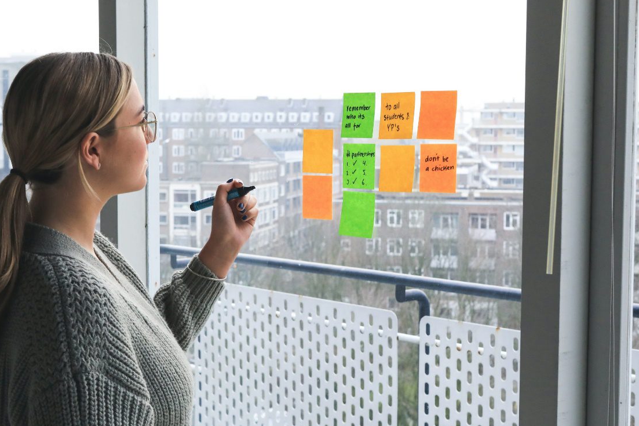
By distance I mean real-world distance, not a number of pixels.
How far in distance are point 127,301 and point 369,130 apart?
650 millimetres

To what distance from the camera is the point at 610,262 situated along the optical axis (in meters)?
1.22

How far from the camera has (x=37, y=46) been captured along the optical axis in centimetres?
235

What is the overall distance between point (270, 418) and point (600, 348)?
3.28ft

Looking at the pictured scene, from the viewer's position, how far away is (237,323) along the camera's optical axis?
2.07m

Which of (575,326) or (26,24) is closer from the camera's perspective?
(575,326)

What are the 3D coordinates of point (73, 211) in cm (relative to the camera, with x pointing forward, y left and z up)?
(116, 37, 0)

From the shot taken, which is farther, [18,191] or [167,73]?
[167,73]

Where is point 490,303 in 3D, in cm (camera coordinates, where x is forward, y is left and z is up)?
(148, -32, -17)

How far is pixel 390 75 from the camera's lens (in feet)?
5.22

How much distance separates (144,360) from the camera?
1.08 meters

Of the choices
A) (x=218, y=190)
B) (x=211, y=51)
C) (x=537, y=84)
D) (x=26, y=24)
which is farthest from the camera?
(x=26, y=24)

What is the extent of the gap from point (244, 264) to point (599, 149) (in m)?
1.01

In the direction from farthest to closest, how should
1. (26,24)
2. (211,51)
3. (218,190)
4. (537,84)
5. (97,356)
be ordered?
(26,24) > (211,51) > (218,190) > (537,84) > (97,356)

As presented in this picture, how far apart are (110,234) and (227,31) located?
0.59m

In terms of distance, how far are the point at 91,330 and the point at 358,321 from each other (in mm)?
857

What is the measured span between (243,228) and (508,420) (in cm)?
61

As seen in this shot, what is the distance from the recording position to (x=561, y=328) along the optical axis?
120cm

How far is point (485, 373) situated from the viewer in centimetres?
153

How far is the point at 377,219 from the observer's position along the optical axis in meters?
1.61

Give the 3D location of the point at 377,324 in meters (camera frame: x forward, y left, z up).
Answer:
(1.71, -0.12, -0.24)

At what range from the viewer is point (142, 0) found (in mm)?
1950
